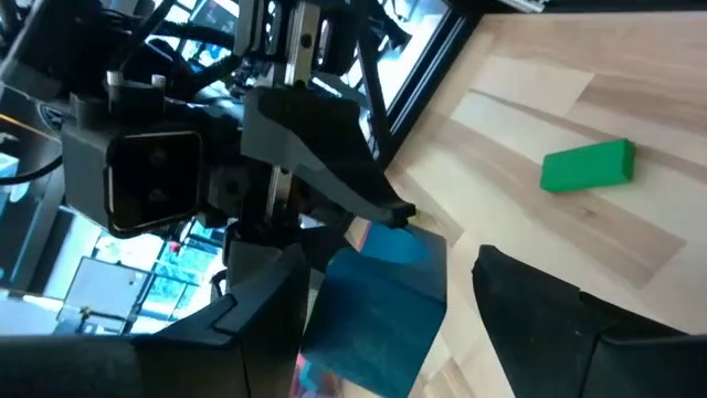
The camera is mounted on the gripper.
<question>Is the surface at [666, 131] out past 0.15 m from the camera? (Y/N)</question>
<answer>Y</answer>
<question>Need to know if the surface at [434, 202] is further from the camera than the surface at [582, 114]. (Y/N)</question>
<answer>Y</answer>
<question>Estimate depth: the surface at [489, 88]. (Unit: metres)</question>
<answer>0.409</answer>
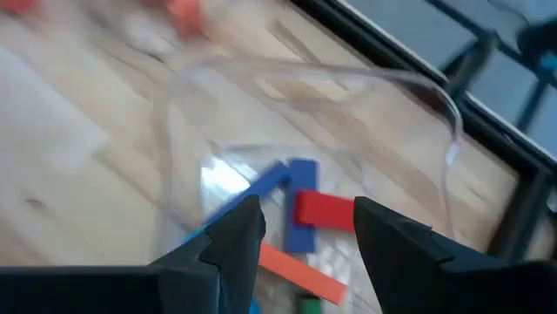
<question>Is the surface at [226, 64] out past 0.2 m from the camera? (Y/N)</question>
<answer>Y</answer>
<question>Need to know if the surface at [490, 71] is further from the camera than the surface at [252, 145]. (Y/N)</question>
<answer>Y</answer>
<question>Estimate depth: the surface at [352, 297]. (Unit: metres)</question>
<answer>0.227</answer>
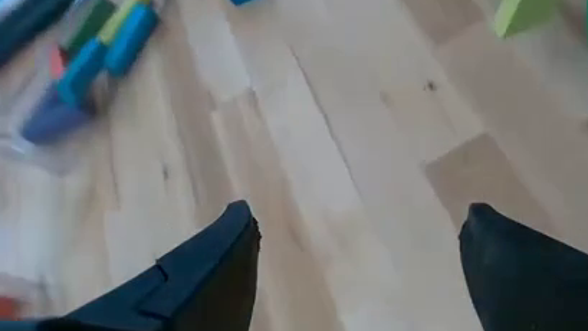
<question>Is the surface at [160, 180] out past 0.18 m from the camera? (Y/N)</question>
<answer>Y</answer>
<question>Need to know if the surface at [33, 272] is further from the camera than the surface at [35, 53]. (Y/N)</question>
<answer>N</answer>
<question>Estimate depth: the surface at [101, 9]. (Unit: metres)</question>
<answer>0.522</answer>
